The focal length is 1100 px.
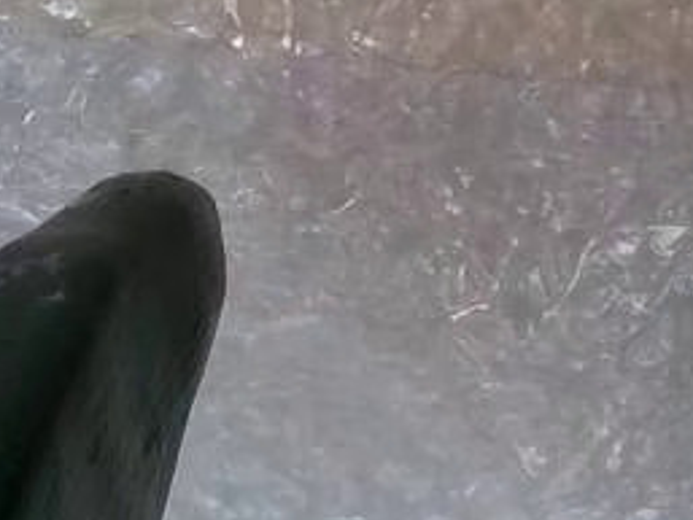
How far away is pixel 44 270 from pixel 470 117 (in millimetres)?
62

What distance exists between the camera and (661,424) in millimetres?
149

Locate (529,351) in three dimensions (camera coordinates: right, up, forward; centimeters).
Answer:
(2.4, -1.2, 14.4)

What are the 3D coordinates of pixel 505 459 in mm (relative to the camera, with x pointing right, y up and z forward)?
(23, -28, 156)

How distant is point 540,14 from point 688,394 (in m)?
0.059

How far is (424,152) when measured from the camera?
12.8cm

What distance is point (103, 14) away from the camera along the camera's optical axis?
0.403ft

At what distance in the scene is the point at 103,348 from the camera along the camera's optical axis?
71mm

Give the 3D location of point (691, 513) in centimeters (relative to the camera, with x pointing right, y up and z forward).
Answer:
(5.1, -3.7, 15.9)

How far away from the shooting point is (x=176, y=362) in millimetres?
92

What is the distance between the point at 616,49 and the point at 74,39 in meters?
0.061

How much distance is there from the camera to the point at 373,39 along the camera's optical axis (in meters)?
0.121

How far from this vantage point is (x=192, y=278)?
0.097m

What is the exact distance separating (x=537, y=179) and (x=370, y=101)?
0.022m

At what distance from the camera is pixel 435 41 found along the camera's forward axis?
0.120m

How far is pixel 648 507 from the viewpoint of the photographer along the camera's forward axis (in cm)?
15.9

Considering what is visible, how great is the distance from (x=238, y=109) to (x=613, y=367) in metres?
0.060

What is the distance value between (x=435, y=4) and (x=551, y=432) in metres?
0.065
